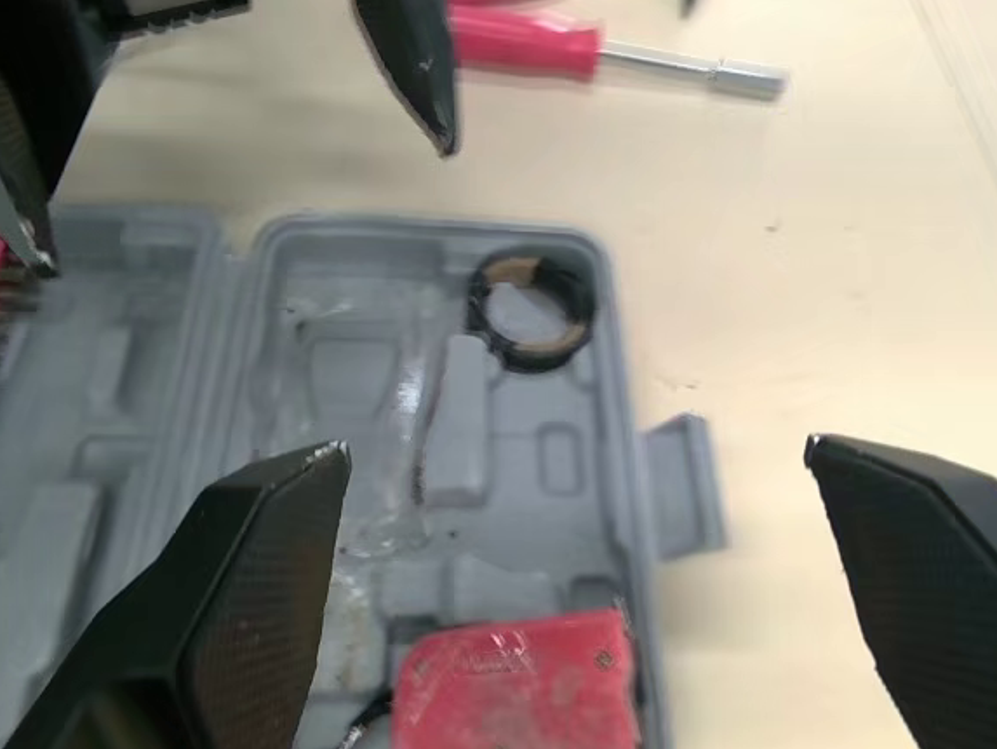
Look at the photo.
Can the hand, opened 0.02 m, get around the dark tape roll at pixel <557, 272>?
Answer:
No.
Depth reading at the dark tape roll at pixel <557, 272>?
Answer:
0.233 m.
